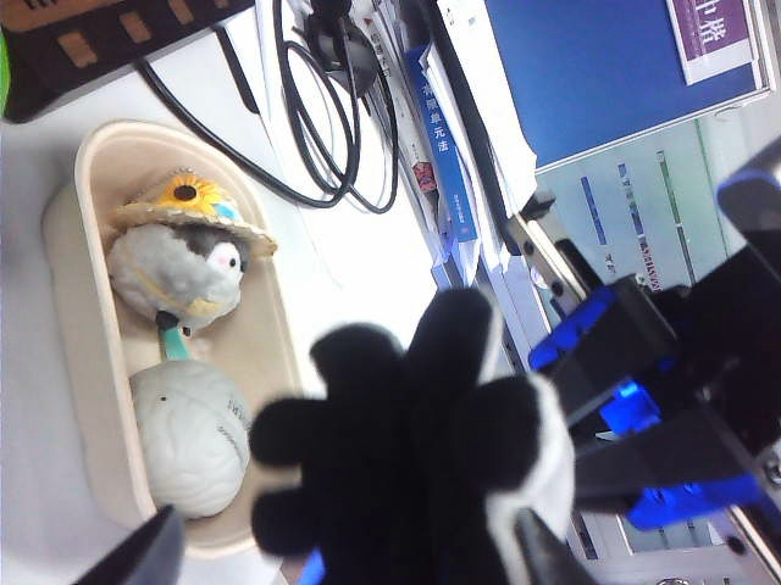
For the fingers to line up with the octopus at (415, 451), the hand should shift 1.2 cm right.
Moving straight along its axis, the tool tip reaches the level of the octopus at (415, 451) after 1.2 cm.
